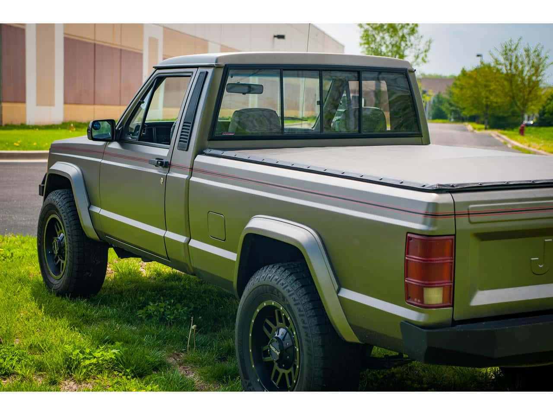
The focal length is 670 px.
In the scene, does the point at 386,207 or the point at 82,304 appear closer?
the point at 386,207

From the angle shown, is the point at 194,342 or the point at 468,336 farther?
the point at 194,342

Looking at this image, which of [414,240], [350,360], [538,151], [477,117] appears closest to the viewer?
[414,240]

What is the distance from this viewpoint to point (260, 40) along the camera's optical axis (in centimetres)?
3938

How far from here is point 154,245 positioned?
4.80 m

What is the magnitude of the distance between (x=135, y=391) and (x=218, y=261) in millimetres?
911

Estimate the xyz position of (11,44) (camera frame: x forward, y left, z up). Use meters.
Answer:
(23.72, 9.43, 5.81)

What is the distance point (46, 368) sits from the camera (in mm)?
4277

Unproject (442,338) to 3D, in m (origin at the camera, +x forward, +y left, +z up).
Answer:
(2.85, -0.71, -0.56)

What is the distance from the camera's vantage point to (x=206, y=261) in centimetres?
428

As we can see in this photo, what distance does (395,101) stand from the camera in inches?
212

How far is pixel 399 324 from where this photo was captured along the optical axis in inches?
117

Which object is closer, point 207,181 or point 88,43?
point 207,181

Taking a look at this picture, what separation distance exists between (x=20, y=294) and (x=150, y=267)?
153 cm

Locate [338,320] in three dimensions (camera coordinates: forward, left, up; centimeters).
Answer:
(324, -30, -55)

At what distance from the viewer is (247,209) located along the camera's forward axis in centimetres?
382

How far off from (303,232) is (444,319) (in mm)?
846

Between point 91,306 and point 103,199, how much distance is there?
37.0 inches

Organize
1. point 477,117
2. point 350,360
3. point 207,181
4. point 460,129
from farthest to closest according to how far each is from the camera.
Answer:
1. point 477,117
2. point 460,129
3. point 207,181
4. point 350,360

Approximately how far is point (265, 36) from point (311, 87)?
35894 millimetres

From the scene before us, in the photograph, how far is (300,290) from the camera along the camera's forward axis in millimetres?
3402

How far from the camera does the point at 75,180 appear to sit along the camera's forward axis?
5.72 metres

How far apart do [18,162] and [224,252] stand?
526 inches
